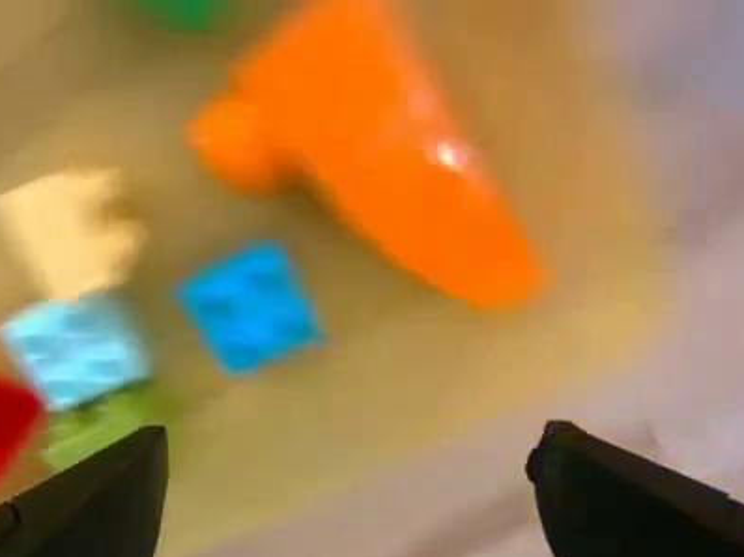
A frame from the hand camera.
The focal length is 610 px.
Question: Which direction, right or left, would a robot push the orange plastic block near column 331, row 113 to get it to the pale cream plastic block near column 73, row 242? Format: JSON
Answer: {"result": "left"}

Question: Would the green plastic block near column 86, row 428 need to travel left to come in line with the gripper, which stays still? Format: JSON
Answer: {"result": false}

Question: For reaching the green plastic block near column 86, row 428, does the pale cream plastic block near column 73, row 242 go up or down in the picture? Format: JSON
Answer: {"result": "down"}

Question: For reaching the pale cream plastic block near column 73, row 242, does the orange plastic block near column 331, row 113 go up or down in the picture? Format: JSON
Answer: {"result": "down"}

